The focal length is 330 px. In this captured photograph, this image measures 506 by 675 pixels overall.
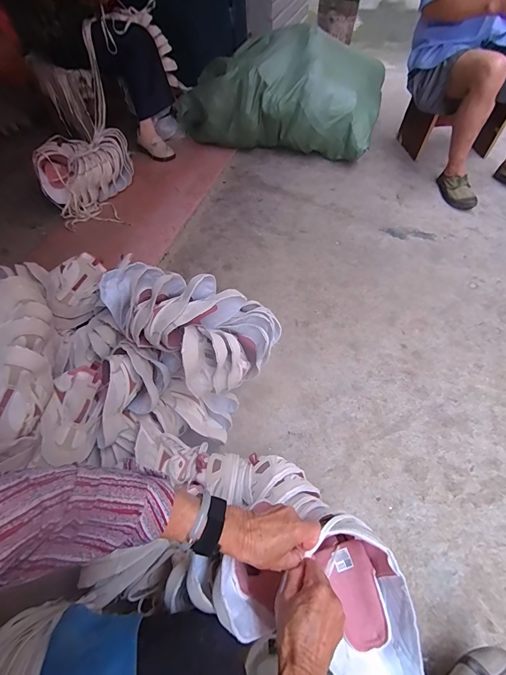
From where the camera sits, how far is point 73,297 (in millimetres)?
894

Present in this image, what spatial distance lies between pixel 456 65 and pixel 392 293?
918 mm

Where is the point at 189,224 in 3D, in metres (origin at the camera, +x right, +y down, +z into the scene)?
(-0.261, -0.462, 1.336)

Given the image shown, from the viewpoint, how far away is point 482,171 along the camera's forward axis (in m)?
1.565

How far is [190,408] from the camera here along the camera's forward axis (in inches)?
29.95

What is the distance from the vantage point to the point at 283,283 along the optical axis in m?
1.140

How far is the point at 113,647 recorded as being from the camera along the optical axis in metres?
0.356

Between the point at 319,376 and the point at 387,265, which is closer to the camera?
the point at 319,376

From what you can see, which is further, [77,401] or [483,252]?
[483,252]

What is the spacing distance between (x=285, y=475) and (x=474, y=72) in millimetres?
1519

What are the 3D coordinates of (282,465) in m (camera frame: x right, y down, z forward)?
(0.059, 0.257, 0.657)

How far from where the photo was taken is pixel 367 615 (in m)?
0.454

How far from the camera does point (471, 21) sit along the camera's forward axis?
3.912ft

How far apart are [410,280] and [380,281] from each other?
11.1 centimetres

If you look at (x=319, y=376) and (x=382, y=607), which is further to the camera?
(x=319, y=376)

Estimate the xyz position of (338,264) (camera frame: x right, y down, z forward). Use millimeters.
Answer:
(316, -271, 1202)

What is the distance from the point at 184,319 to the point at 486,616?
33.10 inches

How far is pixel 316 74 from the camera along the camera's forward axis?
1.360 meters

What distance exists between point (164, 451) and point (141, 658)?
32.8 centimetres

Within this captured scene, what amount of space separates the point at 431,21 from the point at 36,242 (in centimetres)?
178.9

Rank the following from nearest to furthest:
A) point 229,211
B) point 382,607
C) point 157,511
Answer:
point 157,511 → point 382,607 → point 229,211

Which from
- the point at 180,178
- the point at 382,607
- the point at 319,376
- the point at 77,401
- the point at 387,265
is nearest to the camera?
the point at 382,607

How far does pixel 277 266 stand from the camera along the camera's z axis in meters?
1.183
